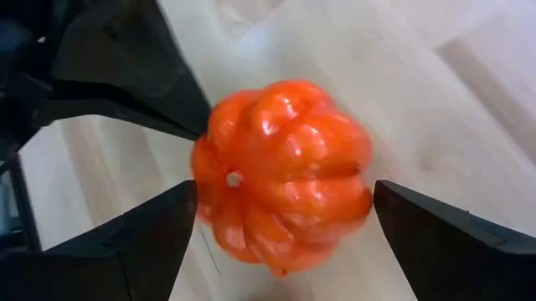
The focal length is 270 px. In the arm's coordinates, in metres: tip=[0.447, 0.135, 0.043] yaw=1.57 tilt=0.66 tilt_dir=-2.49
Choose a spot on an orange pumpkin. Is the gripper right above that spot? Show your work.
Orange pumpkin: pixel (281, 155)
Going straight down, the gripper lands at: (293, 195)
Error right in the image ≈ 0.001 m
Error up in the image ≈ 0.014 m
Image right, in the arm's axes = (cos(yaw), sin(yaw)) = (cos(1.57), sin(1.57)) = (0.001, 1.000)
Image up, in the arm's axes = (-sin(yaw), cos(yaw)) = (-1.000, 0.001)
Move = error right × image right + error up × image up = 0.001 × (0.001, 1.000) + 0.014 × (-1.000, 0.001) = (-0.014, 0.001) m
Target = tip + move = (0.447, 0.135) + (-0.014, 0.001) = (0.433, 0.136) m
Distance to move = √((-0.014)² + 0.001²) = 0.014 m
Lined up (within 0.02 m)? 0.014 < 0.02, so yes
